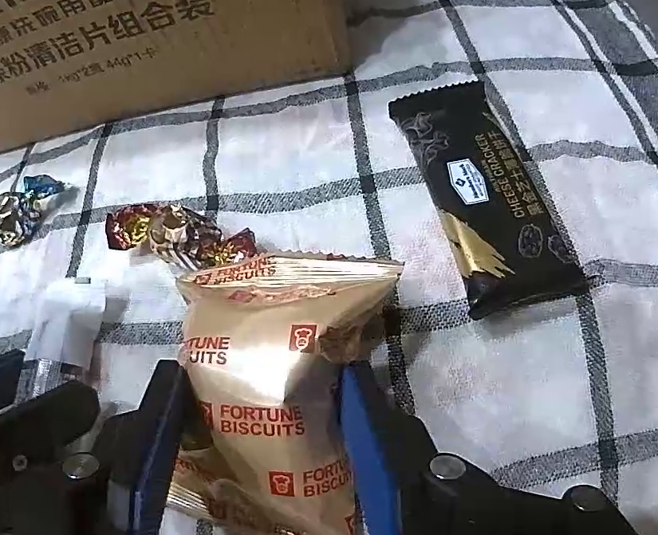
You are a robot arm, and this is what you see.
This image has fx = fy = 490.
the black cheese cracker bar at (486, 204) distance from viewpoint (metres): 0.151
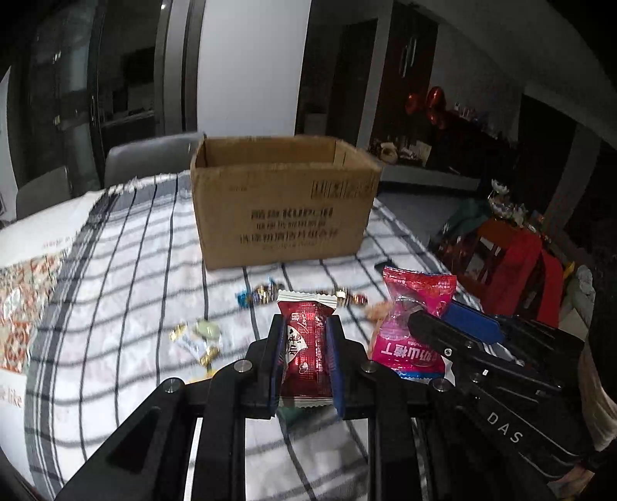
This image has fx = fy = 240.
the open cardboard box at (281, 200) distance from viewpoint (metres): 0.268
